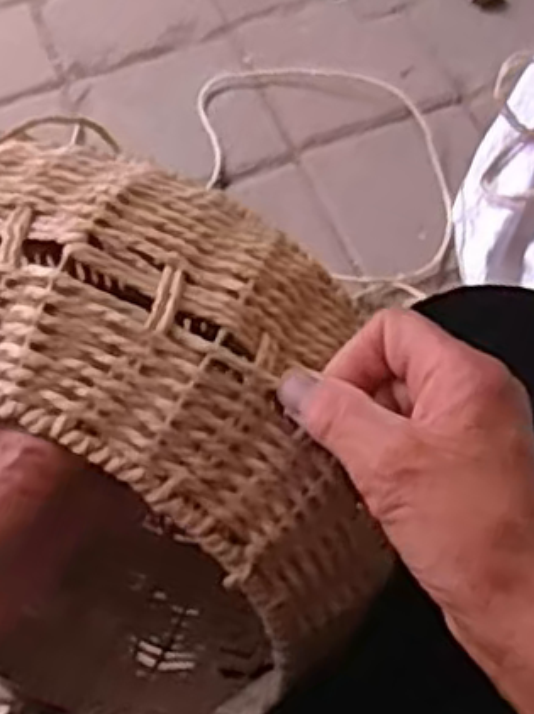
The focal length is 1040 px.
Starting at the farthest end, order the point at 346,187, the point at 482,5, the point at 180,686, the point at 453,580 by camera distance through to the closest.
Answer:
the point at 482,5
the point at 346,187
the point at 180,686
the point at 453,580

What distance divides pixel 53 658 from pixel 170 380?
1.093 feet

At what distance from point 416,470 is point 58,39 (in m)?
1.00

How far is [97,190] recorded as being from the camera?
1.331 feet

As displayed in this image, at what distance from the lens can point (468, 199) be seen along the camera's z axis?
3.491 ft

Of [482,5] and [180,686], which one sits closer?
[180,686]

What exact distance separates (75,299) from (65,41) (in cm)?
91.0

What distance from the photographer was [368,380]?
383mm

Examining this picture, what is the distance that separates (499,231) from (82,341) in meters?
0.72

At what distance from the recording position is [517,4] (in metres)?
1.25

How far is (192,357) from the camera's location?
1.245 feet

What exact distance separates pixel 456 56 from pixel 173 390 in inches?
36.02

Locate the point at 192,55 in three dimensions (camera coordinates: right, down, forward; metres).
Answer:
(-0.087, -0.352, 1.184)

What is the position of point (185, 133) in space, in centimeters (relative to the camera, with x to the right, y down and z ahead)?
(-8.8, -24.3, 111.3)

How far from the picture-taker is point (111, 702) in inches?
25.69

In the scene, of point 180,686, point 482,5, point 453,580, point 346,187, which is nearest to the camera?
point 453,580

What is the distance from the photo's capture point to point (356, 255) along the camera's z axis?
1.05m

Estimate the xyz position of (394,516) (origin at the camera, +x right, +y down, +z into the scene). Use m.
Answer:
(0.040, 0.049, 0.337)

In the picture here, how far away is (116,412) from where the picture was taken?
0.38 m

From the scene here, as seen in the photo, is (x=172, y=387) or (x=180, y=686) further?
(x=180, y=686)

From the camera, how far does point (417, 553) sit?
1.087 feet

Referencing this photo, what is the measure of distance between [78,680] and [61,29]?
813 millimetres
